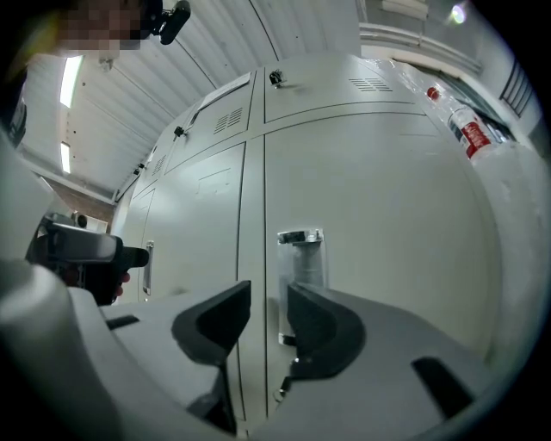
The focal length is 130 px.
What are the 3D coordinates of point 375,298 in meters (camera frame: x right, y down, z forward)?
(0.085, 0.061, 0.077)

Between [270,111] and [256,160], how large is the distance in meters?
0.114

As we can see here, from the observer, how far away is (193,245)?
162 millimetres

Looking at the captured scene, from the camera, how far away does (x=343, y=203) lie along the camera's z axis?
0.354 feet

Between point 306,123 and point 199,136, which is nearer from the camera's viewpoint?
point 306,123

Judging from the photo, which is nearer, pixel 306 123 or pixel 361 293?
pixel 361 293

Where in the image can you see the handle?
(301, 255)

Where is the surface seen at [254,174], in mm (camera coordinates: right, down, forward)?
(-18, -58, 156)

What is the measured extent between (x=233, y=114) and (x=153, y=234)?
305 mm

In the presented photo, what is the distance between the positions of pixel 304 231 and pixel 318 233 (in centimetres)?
1.3

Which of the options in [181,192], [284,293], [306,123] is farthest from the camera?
[181,192]

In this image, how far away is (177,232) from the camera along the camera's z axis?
0.184 metres

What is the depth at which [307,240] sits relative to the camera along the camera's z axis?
0.355 ft

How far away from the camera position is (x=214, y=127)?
0.244m

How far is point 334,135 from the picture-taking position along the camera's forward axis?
13.0cm

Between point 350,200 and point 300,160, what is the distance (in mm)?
70

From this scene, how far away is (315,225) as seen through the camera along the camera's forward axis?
0.113 meters

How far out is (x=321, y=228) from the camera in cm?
11.0
